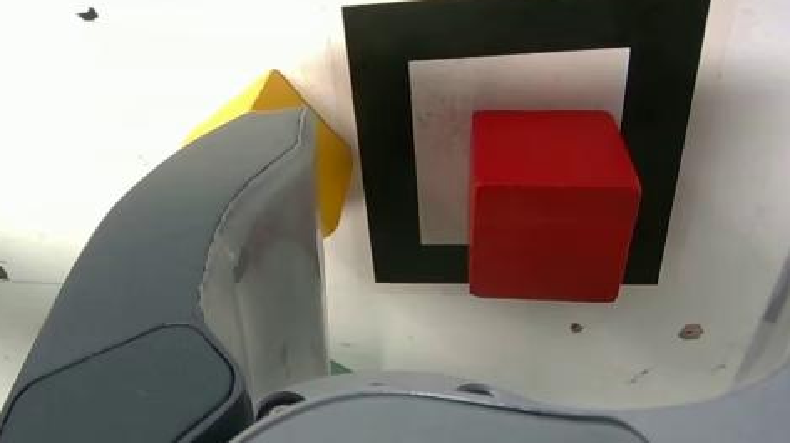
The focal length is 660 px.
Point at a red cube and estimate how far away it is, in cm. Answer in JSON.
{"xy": [553, 176], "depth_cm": 16.8}
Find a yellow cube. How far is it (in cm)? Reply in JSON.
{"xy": [270, 92], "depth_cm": 19.7}
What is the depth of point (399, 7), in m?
0.187
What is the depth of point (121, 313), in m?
0.078
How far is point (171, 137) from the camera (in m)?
0.227
